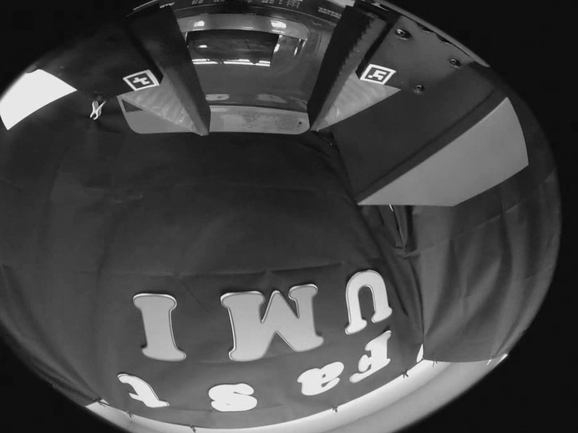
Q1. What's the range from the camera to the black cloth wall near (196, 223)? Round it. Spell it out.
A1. seventy-one centimetres

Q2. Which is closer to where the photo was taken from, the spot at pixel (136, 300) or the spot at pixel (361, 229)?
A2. the spot at pixel (136, 300)

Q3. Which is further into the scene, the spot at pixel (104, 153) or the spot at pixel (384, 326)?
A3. the spot at pixel (384, 326)

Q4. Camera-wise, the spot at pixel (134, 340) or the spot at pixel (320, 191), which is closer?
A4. the spot at pixel (134, 340)

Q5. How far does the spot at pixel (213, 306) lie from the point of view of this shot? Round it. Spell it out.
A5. sixty-three centimetres

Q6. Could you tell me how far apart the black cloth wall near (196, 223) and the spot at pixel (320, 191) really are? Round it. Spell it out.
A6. sixty-three centimetres

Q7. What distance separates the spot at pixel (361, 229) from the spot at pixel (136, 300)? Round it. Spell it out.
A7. one hundred eleven centimetres

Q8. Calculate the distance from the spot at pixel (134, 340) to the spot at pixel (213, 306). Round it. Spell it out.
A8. thirty-six centimetres

